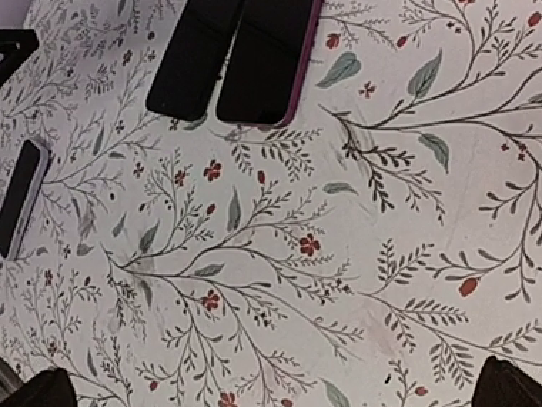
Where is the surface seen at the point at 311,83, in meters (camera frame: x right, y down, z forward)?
(0.027, -0.080, 0.319)

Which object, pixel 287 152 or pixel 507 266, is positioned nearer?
pixel 507 266

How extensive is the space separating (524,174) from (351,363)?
139mm

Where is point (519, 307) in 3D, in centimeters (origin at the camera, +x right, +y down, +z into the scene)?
(12.1, 5.3, 21.5)

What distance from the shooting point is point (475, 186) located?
0.24 metres

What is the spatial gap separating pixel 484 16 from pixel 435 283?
155 mm

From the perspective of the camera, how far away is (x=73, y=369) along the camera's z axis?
0.43m

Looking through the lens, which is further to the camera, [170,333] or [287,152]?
[170,333]

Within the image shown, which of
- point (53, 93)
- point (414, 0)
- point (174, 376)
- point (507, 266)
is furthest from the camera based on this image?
point (53, 93)

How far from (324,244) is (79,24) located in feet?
1.55

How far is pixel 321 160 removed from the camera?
11.92 inches

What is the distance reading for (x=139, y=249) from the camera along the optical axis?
39.7 cm

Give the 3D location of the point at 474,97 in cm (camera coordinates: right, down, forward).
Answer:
(11.3, -5.6, 24.8)

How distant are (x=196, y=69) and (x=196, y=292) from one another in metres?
0.18

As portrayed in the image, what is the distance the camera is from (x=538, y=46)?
8.98 inches

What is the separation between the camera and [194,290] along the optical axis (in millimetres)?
349

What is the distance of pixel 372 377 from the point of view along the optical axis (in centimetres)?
25.5

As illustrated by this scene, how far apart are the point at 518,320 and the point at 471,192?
0.234ft

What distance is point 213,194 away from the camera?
35.6 cm

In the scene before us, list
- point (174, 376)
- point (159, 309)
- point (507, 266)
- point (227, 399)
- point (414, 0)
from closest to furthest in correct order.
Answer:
1. point (507, 266)
2. point (414, 0)
3. point (227, 399)
4. point (174, 376)
5. point (159, 309)

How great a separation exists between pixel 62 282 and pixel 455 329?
0.39 metres

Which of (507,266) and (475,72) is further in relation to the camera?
(475,72)

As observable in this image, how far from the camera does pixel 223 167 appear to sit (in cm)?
35.4
